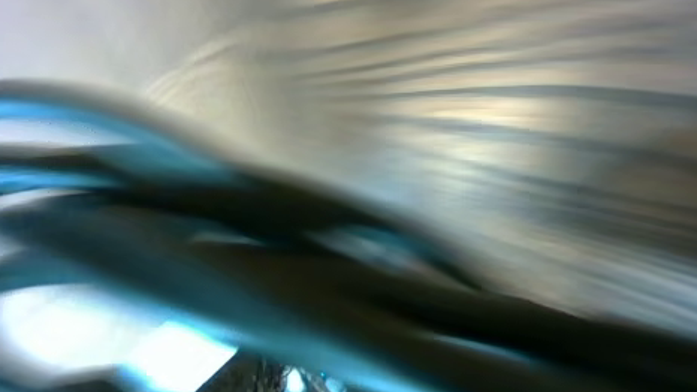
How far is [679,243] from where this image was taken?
0.073 metres

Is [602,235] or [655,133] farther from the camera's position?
[602,235]

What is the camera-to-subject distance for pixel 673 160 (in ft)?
0.215

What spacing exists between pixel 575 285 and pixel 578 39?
2.28 inches

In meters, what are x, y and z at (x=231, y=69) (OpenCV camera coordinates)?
(-0.055, -0.060, 0.234)

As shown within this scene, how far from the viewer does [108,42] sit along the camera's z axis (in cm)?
70.6

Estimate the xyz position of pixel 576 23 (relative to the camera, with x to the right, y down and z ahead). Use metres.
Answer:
(0.032, -0.024, 0.066)

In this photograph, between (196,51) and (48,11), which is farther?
(48,11)

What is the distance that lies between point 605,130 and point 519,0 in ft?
0.079

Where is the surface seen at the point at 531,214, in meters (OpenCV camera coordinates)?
(0.039, 0.004, 0.101)

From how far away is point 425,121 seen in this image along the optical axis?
0.115m

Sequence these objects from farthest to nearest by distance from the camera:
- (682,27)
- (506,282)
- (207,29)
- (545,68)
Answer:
1. (207,29)
2. (506,282)
3. (545,68)
4. (682,27)

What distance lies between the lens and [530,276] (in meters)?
0.117

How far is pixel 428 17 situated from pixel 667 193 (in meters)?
0.052

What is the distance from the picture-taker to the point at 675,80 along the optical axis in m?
0.059

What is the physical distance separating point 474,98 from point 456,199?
3.6cm

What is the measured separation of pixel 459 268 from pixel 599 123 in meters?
0.080

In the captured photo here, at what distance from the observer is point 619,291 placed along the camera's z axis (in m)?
0.091

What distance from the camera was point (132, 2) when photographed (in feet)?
1.162

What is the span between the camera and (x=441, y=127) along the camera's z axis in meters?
0.111

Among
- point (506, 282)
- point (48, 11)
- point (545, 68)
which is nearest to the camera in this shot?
point (545, 68)

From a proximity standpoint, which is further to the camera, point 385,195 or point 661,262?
point 385,195
